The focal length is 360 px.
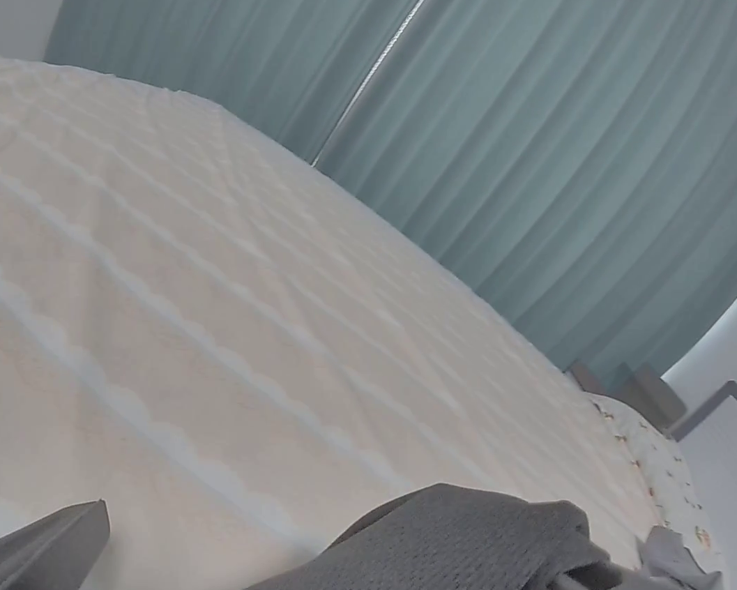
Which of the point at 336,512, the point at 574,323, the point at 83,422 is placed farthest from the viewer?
the point at 574,323

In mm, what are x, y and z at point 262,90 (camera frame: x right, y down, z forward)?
(-373, -812, 1286)

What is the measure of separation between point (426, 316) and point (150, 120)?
0.55 m

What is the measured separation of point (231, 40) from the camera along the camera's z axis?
122.7 cm

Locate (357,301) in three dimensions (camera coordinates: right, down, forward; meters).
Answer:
(-0.012, 0.007, 0.422)

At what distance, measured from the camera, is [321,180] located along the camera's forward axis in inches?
36.45

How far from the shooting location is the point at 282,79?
1.27 m

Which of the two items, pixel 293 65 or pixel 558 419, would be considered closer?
pixel 558 419

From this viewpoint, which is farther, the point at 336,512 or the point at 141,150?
the point at 141,150

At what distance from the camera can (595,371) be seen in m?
1.55

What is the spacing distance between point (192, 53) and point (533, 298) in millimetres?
1694

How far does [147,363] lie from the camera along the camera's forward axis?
162 millimetres

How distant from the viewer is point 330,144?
4.332ft

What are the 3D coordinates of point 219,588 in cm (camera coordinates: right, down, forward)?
(-5.1, 11.4, 10.4)

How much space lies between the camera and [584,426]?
78.7 centimetres

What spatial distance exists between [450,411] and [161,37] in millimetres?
1792

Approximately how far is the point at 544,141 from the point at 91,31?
2049 millimetres

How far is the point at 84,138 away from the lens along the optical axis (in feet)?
1.00

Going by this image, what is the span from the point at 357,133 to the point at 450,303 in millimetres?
848

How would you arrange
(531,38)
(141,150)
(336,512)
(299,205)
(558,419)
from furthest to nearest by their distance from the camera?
1. (531,38)
2. (558,419)
3. (299,205)
4. (141,150)
5. (336,512)

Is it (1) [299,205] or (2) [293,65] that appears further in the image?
(2) [293,65]

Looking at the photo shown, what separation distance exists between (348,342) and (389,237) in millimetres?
592

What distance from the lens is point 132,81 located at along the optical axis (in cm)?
66.5
